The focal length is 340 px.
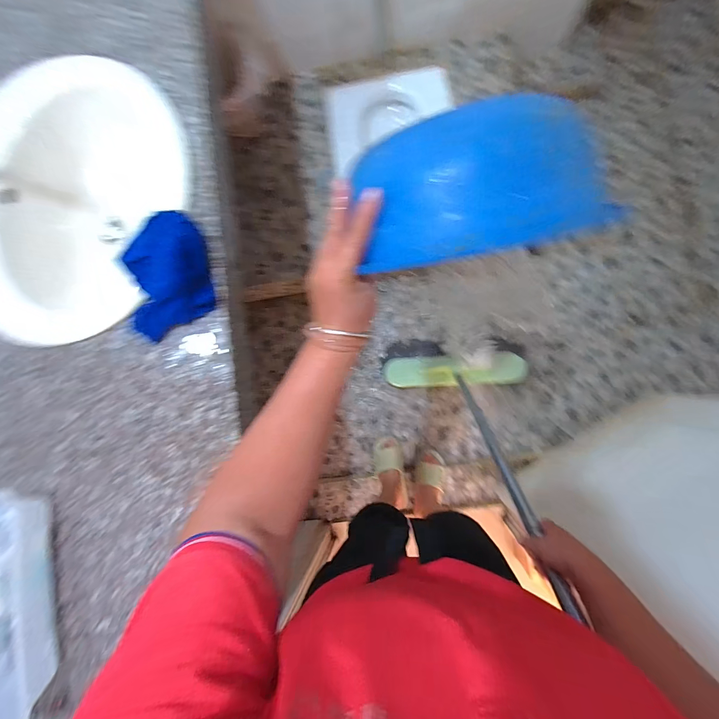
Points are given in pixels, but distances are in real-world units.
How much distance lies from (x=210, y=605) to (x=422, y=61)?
147.1 centimetres

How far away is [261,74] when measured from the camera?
1.02m

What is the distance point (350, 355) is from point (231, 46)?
109.2cm

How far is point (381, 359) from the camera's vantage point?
124.1 centimetres

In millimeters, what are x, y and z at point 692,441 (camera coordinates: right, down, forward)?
(796, 196, 817)

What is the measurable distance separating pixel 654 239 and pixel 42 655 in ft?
6.09

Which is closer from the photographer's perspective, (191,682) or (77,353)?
(191,682)

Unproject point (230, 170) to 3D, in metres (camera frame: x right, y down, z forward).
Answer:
(-0.412, -0.602, 1.091)

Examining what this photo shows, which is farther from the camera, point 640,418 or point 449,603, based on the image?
point 640,418

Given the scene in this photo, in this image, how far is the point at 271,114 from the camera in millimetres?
1103

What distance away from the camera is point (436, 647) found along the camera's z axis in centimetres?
23.1

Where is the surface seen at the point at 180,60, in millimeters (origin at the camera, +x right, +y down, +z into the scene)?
(-301, -504, 577)

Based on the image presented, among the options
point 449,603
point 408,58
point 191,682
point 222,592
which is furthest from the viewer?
point 408,58

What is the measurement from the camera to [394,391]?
4.055ft

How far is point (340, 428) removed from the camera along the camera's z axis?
1.24 metres

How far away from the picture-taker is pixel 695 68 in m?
1.21

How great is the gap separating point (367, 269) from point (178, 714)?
318mm

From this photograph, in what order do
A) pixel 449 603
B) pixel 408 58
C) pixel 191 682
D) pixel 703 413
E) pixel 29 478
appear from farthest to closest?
pixel 408 58 → pixel 703 413 → pixel 29 478 → pixel 449 603 → pixel 191 682

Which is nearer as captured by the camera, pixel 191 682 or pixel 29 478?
pixel 191 682

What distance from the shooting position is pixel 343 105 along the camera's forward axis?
3.721 feet

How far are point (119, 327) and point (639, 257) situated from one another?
1.54 meters

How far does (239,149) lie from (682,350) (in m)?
1.62

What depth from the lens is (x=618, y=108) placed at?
1.21m
